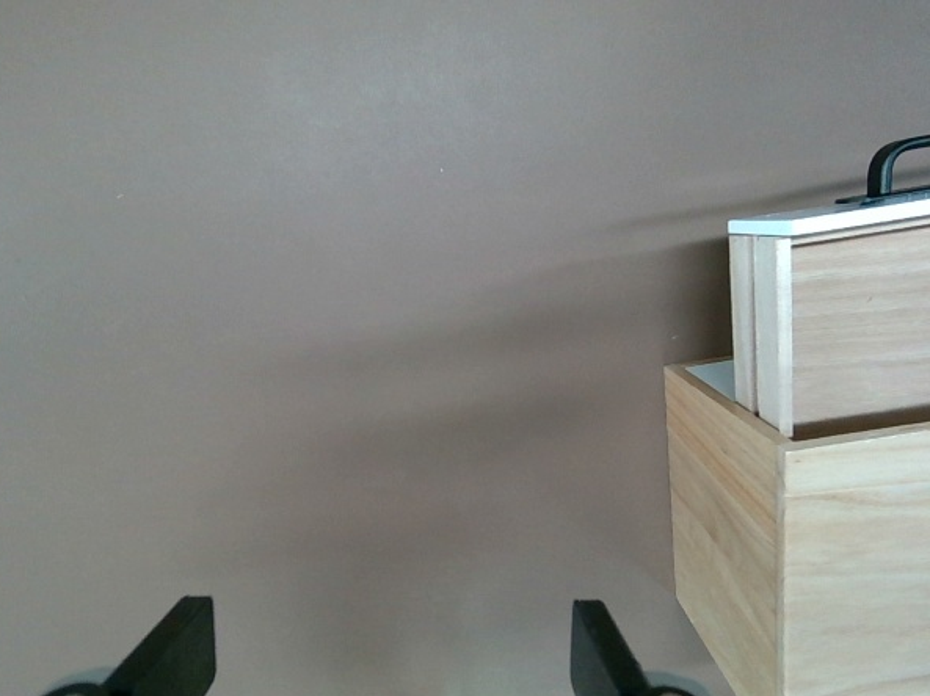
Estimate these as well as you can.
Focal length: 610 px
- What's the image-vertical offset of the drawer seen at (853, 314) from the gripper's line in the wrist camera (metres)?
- 0.087 meters up
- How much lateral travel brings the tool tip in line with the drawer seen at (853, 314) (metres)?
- 0.297 meters right
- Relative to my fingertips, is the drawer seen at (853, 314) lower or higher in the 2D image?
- higher
